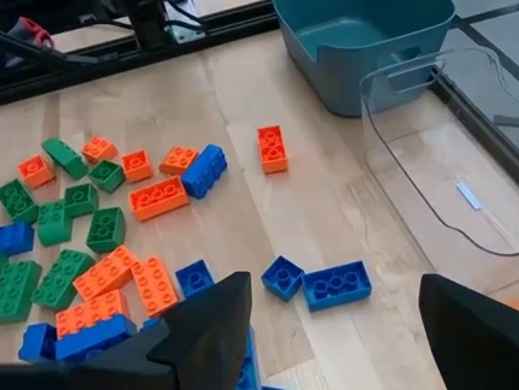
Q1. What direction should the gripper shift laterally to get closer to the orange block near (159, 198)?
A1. left

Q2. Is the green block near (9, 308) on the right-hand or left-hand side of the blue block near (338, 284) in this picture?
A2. left

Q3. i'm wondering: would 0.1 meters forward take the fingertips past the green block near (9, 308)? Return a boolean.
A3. false

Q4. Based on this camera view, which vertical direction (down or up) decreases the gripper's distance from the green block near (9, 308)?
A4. down

